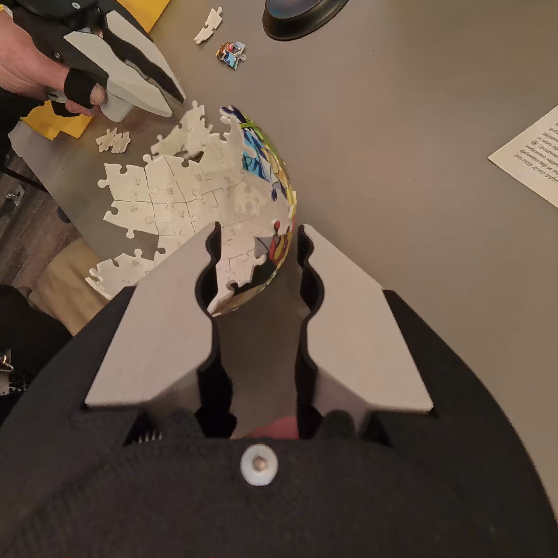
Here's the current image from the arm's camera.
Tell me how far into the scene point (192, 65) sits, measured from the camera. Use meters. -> The depth is 0.315 m.
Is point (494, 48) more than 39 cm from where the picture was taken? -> no
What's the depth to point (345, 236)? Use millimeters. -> It's 201 mm away.
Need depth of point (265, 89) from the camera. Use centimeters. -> Somewhere near 25.9 cm.
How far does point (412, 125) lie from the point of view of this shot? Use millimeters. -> It's 196 mm away.
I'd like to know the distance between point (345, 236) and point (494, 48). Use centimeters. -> Around 14.2 cm.
